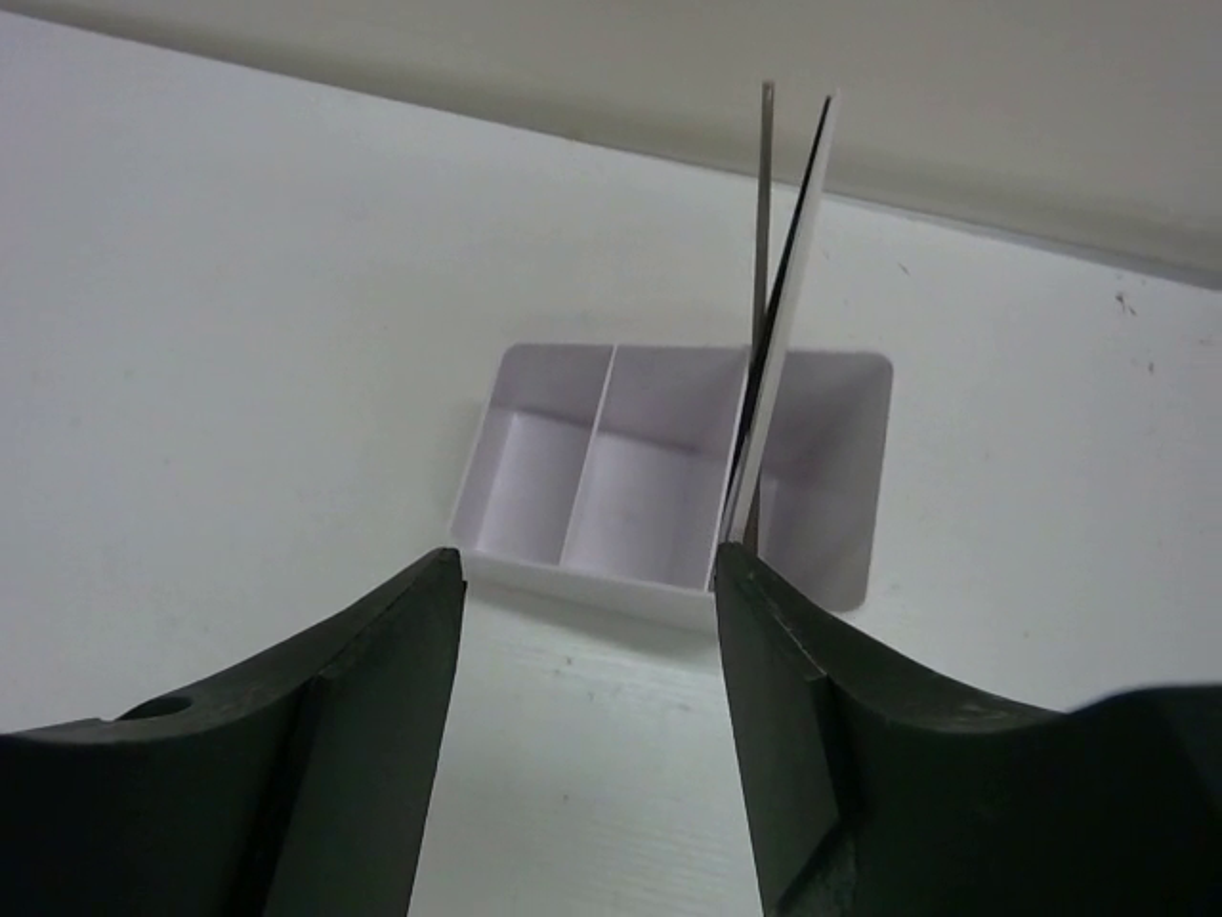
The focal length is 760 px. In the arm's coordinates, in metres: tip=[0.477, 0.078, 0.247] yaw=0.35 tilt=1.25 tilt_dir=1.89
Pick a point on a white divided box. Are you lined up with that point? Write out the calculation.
White divided box: at (575, 480)
Going straight down, the gripper lands at: (570, 674)
Offset right in the image ≈ 0.002 m
Offset up in the image ≈ 0.093 m
Image right, in the arm's axes = (cos(yaw), sin(yaw)) = (cos(0.35), sin(0.35)) = (0.939, 0.343)
Image up, in the arm's axes = (-sin(yaw), cos(yaw)) = (-0.343, 0.939)
Move = offset right × image right + offset up × image up = 0.002 × (0.939, 0.343) + 0.093 × (-0.343, 0.939) = (-0.030, 0.088) m
New position = tip + move = (0.477, 0.078) + (-0.030, 0.088) = (0.447, 0.166) m
Distance to move = √((-0.030)² + 0.088²) = 0.093 m
Lined up (within 0.02 m)? 0.093 ≥ 0.02, so no
